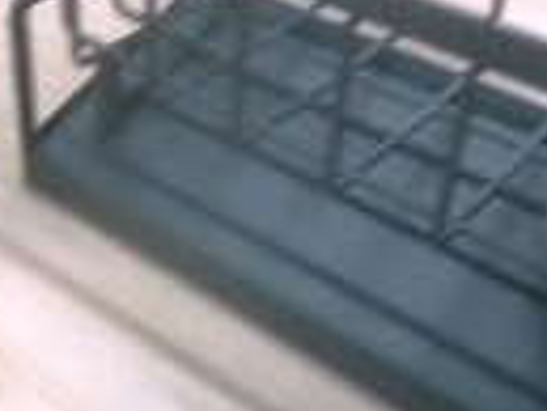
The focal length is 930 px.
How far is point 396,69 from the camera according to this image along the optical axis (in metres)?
0.270

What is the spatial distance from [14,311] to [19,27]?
3.02 inches

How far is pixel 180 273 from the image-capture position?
25.5 cm

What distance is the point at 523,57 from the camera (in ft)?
0.534

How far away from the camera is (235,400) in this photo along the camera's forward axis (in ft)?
0.741

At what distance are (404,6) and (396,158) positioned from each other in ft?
0.291

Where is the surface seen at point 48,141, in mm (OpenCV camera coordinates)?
(-67, -19, 272)

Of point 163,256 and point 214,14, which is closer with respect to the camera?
point 163,256

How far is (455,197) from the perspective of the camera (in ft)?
0.813

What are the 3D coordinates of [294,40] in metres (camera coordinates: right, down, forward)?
(0.006, -0.051, 0.281)

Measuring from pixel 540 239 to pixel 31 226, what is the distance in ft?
0.458

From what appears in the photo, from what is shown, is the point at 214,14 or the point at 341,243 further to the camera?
the point at 214,14

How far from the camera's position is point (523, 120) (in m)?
0.256

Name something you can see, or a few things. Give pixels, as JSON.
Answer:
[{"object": "dark grey wire basket", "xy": [324, 129]}]

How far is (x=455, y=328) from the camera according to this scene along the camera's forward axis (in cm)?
22.7

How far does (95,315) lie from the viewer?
24.2 centimetres
